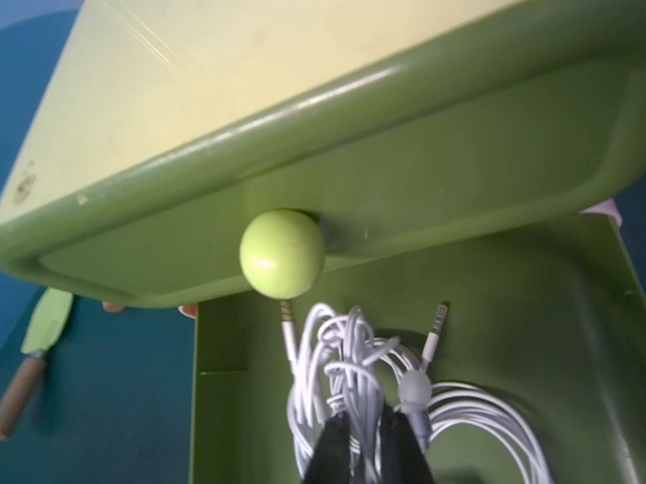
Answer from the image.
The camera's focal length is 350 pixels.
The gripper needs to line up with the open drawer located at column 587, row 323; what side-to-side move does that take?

104 mm right to line up with the open drawer located at column 587, row 323.

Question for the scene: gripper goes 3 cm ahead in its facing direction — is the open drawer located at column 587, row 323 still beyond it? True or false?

True.

